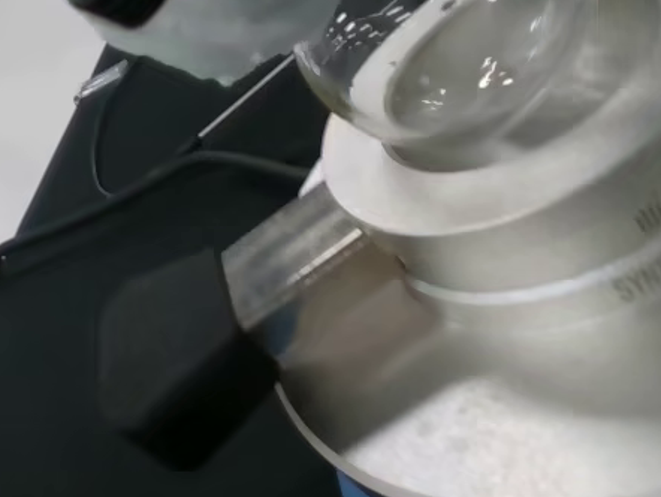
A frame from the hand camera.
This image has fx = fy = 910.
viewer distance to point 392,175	16.0 centimeters
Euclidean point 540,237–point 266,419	19.6 centimeters
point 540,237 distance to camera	14.0 centimeters
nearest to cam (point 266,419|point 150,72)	point 266,419
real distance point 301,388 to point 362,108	6.3 centimeters
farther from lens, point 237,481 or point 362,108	point 237,481
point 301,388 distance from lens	17.9 centimeters
